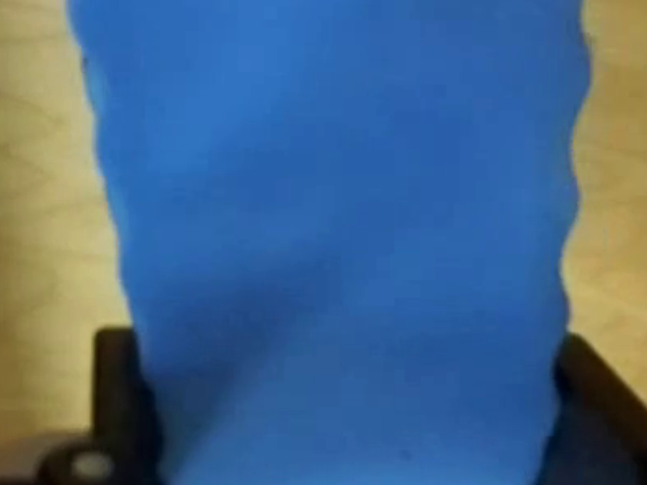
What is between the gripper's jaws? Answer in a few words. a blue item with wavy edges
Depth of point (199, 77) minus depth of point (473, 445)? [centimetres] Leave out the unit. -3.2
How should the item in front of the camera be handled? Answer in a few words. grip its sides gently
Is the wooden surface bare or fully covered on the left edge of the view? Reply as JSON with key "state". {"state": "bare"}
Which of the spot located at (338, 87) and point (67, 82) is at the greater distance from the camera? point (67, 82)
